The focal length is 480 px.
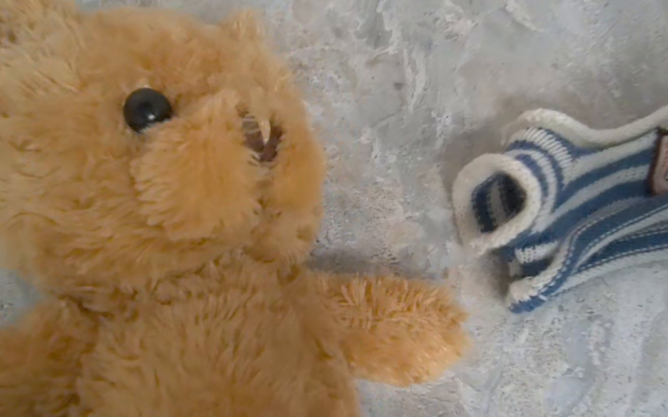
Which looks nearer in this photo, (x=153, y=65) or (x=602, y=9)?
(x=153, y=65)

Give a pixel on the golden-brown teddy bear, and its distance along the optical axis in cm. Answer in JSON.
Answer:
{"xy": [180, 349], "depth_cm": 13.8}

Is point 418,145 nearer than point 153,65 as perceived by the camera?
No

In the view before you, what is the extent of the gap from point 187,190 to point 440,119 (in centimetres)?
15.6

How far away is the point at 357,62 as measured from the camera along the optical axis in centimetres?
25.7

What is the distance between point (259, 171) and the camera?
0.490 feet

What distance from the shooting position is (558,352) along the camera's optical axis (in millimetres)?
233

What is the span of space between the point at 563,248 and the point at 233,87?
15.8cm

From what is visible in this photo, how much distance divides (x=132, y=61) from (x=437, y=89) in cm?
15.7

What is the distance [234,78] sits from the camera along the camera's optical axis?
162 mm

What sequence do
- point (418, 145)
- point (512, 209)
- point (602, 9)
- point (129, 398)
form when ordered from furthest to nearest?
point (602, 9), point (418, 145), point (512, 209), point (129, 398)

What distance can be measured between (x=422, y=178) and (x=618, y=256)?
0.10 meters

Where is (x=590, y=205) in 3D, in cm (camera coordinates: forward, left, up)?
(23.3, -12.4, 0.0)

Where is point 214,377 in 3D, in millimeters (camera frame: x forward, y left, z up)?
(136, 34, -45)

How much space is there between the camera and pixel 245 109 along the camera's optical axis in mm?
153

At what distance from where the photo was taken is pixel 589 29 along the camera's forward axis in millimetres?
273

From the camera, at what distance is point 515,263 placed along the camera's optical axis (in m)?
0.23

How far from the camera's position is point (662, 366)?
235 mm
